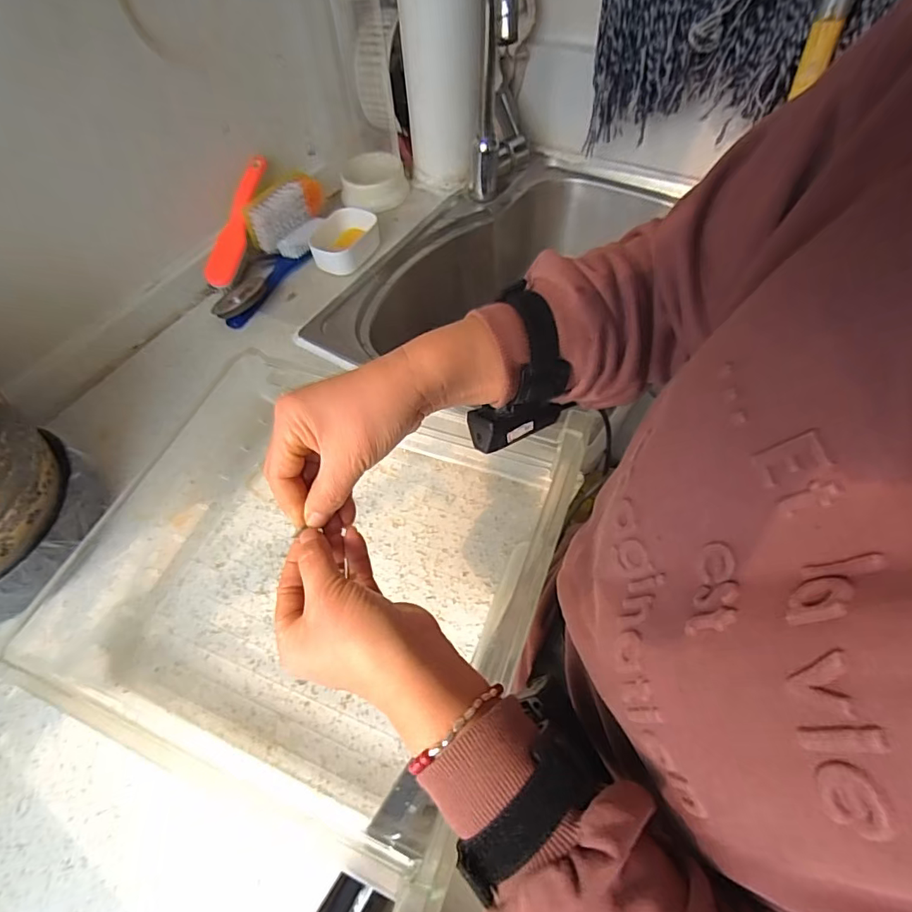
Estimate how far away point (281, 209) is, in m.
0.702
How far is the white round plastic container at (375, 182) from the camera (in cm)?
79.5
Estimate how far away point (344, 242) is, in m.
0.699
